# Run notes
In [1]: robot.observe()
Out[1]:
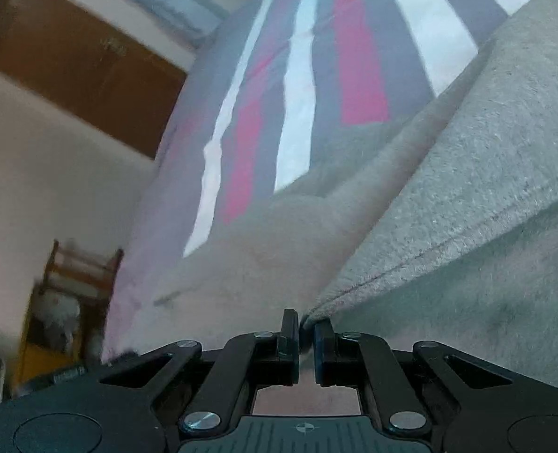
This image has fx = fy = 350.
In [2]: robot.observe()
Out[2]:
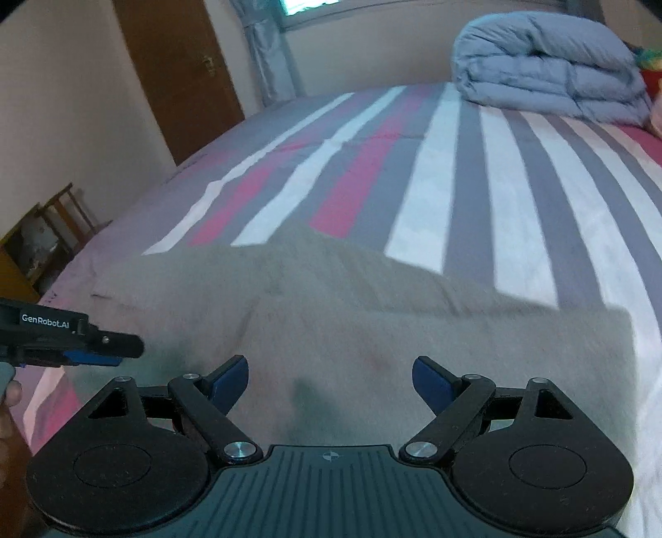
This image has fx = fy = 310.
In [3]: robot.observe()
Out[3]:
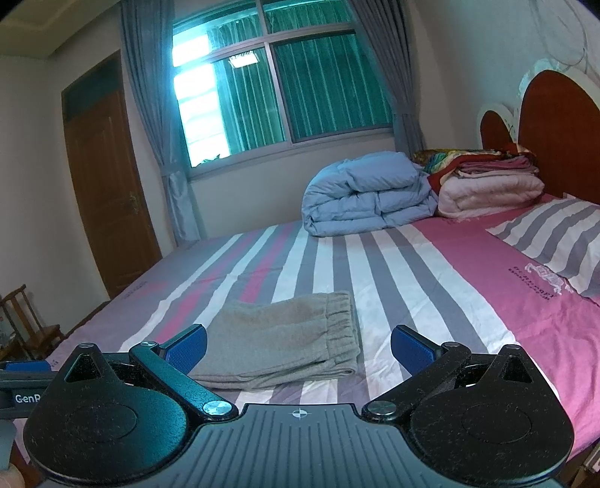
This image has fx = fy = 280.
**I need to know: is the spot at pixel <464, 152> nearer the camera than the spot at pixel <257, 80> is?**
yes

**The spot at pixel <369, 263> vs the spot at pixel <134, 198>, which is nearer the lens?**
the spot at pixel <369, 263>

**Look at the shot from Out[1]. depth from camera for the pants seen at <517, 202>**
4.4 in

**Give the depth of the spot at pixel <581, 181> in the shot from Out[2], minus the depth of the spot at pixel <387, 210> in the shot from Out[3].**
-30.0 in

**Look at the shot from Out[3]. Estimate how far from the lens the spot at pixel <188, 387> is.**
2.6 in

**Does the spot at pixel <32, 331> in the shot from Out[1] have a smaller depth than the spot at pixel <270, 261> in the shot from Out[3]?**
no

